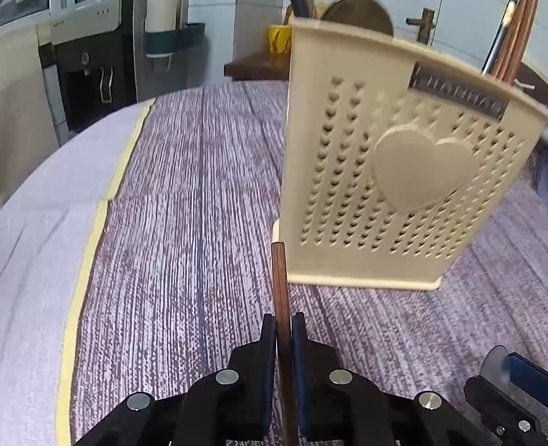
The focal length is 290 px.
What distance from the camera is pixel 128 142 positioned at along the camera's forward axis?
0.323m

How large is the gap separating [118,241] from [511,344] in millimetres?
325

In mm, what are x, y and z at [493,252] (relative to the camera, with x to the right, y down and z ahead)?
(223, 25, 229)

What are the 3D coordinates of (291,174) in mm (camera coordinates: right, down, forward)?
(8, -23, 137)

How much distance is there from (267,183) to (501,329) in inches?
9.61

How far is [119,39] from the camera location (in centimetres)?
50.4

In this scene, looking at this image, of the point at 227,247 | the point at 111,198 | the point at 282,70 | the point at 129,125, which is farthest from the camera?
the point at 282,70

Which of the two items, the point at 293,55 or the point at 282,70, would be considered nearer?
the point at 293,55

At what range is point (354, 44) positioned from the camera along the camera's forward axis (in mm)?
88

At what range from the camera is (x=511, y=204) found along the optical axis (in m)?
0.306

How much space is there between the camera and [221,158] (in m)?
0.299

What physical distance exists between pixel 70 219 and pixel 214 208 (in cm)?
13.9

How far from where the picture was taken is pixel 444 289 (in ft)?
0.629

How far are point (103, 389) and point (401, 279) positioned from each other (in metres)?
0.207

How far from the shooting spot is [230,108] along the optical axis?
413 millimetres

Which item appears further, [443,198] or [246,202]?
[246,202]

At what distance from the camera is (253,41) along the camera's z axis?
0.806 meters

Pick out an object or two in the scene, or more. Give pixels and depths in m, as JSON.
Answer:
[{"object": "cream utensil basket", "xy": [381, 196], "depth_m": 0.139}, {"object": "desk", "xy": [189, 215], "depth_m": 0.230}]
